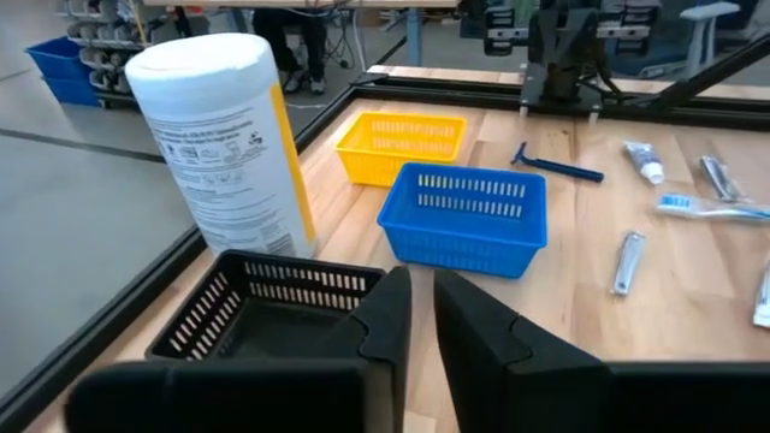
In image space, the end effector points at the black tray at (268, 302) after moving down.
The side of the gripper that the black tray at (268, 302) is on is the left.
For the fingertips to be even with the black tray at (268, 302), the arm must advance 8.7 in.
